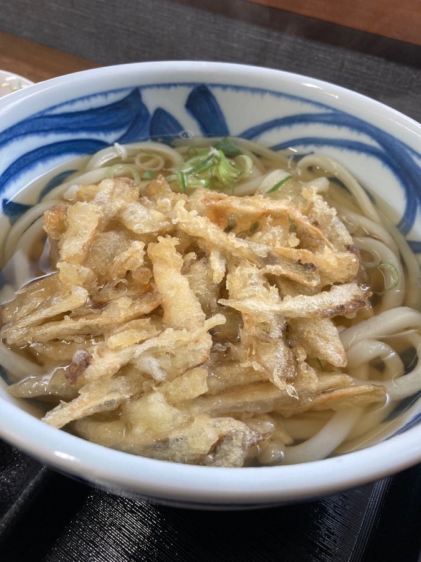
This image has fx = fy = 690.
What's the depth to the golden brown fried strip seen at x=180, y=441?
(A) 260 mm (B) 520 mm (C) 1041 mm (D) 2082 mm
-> (A)
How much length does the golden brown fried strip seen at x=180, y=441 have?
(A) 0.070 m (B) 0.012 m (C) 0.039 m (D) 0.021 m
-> (A)
